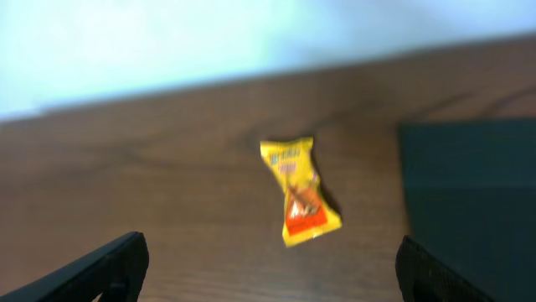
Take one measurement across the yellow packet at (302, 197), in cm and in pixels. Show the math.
Real size ≈ 12.0 cm
Edges: (287, 142), (314, 237)
Size in the image = √((314 - 287)² + (237 - 142)²) = 99 px
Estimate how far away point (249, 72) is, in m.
0.408
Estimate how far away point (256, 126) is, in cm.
37.8
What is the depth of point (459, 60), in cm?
33.4
